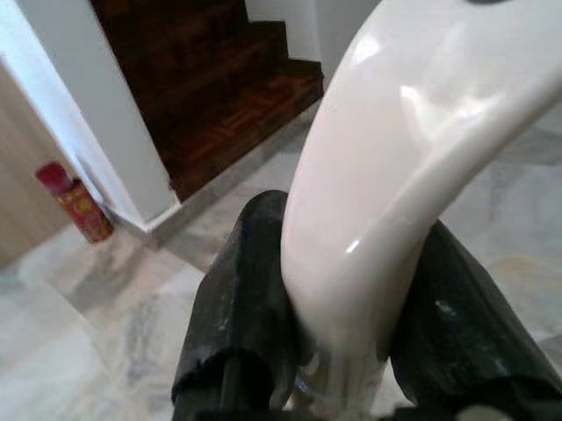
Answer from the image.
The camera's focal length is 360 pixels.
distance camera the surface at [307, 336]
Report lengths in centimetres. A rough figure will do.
6 cm
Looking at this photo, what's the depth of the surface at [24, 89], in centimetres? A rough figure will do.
107 cm
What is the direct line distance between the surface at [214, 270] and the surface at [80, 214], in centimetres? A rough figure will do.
129 cm
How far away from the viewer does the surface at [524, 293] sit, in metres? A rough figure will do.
0.84 m
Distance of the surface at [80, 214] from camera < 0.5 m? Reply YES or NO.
NO
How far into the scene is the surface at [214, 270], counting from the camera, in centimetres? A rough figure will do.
7 cm
